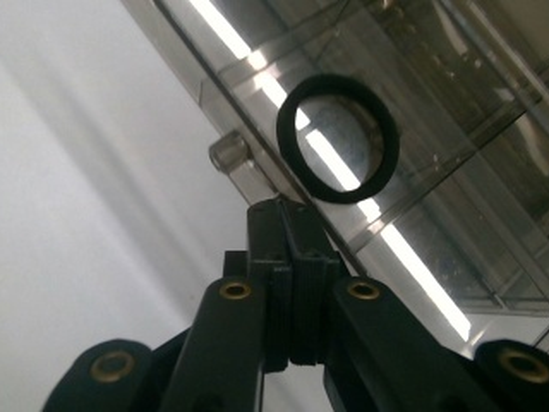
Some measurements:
Tell me how far into the scene the spot at x=431, y=308 sits, measured from the camera. Answer in inches. Round it.
8
closer to camera: the spot at x=210, y=26 or the spot at x=285, y=296?
spot at x=285, y=296
how far behind the spot at x=7, y=383, depth-wise, is the spot at x=177, y=95 in inches? Round it.
2
